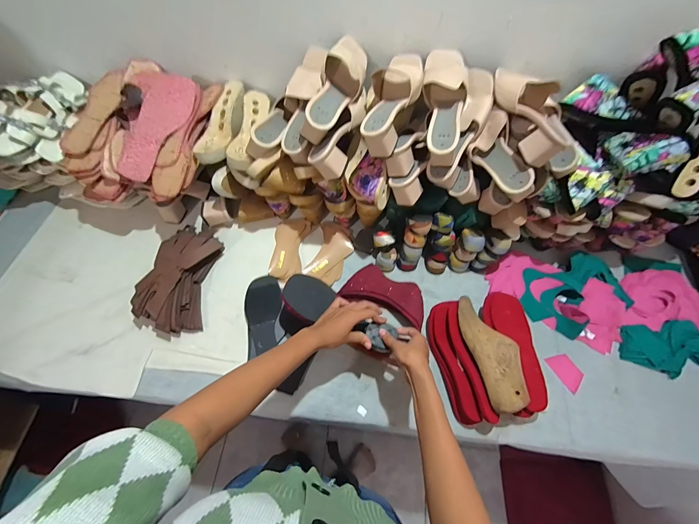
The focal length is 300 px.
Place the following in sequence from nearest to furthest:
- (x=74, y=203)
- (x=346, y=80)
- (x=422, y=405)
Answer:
(x=422, y=405) → (x=346, y=80) → (x=74, y=203)

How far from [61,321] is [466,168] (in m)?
0.943

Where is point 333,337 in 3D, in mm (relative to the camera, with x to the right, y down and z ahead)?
(-27, 130, 522)

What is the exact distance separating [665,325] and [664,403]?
0.586 feet

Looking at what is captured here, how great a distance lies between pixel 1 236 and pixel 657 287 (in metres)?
1.612

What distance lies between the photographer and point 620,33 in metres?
1.066

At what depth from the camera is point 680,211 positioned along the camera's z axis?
65.5 cm

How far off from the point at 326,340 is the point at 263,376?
138 millimetres

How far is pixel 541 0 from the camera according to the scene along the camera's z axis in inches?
20.96

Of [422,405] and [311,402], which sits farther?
[311,402]

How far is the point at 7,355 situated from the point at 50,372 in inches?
4.71

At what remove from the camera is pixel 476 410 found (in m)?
0.578

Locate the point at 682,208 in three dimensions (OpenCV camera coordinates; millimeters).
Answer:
(711, -114, 651)

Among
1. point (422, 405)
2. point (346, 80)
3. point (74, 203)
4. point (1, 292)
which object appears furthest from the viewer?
point (74, 203)

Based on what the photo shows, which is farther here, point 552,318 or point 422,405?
point 552,318

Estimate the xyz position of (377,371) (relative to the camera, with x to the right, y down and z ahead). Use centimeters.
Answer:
(6.0, 23.6, 65.3)

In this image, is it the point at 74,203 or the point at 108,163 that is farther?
the point at 74,203

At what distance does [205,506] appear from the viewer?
0.229 metres

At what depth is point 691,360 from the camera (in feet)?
2.236

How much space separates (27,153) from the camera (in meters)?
0.696

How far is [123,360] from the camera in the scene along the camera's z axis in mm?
619

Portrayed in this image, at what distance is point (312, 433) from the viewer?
3.975 ft

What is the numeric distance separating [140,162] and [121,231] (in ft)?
0.782
